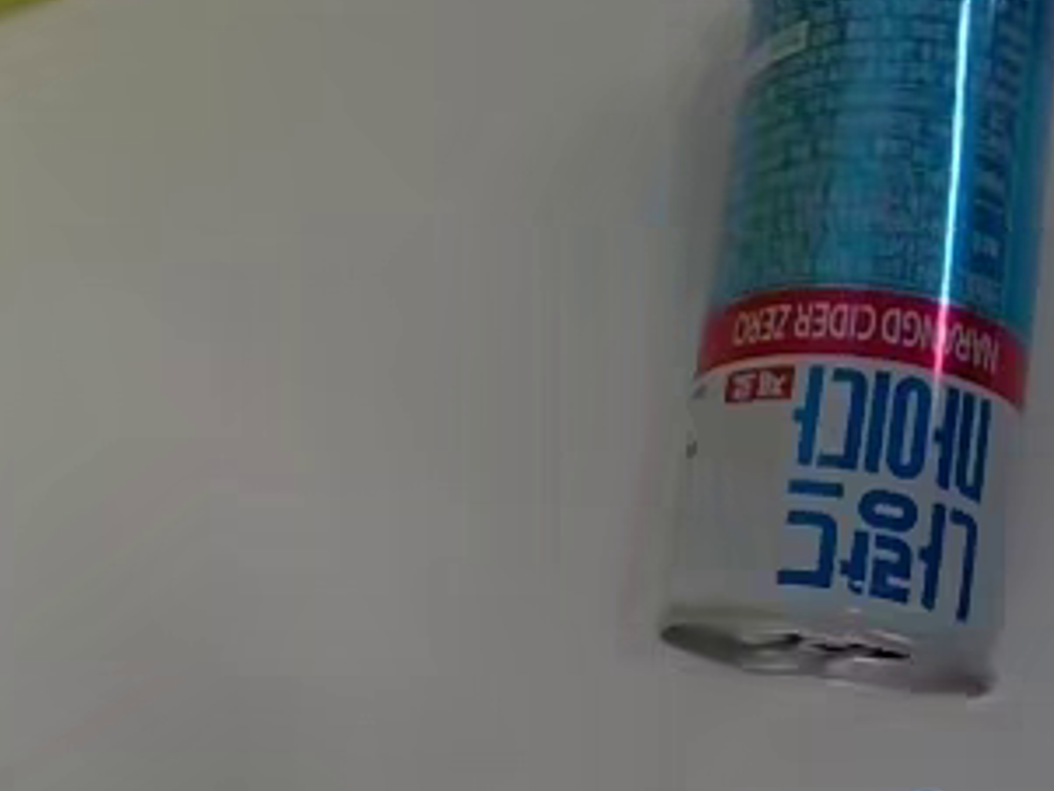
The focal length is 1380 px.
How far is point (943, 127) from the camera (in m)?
0.212
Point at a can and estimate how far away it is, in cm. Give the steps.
Pixel: (859, 400)
Edge pixels: (720, 251), (1036, 290)
Span in the image = √((1036 - 720)² + (290 - 251)²) = 318 px
Physical span ≈ 4.9 cm
Distance = focal length · physical span / span in the image = 1380 · 4.9 / 318 = 21.3 cm
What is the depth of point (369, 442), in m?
0.272
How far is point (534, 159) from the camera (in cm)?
28.2
